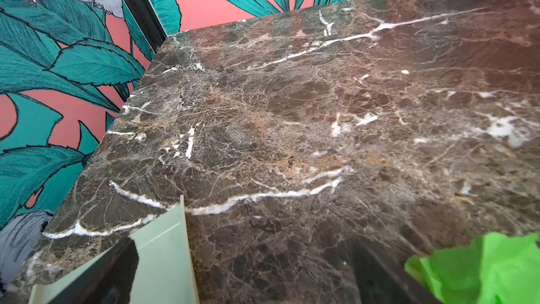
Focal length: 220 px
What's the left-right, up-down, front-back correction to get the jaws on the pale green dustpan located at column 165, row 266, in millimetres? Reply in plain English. To get to the pale green dustpan located at column 165, row 266: 56 millimetres to the left, 76 millimetres down and 42 millimetres forward.
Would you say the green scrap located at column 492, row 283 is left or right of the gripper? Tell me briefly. Right, I think.
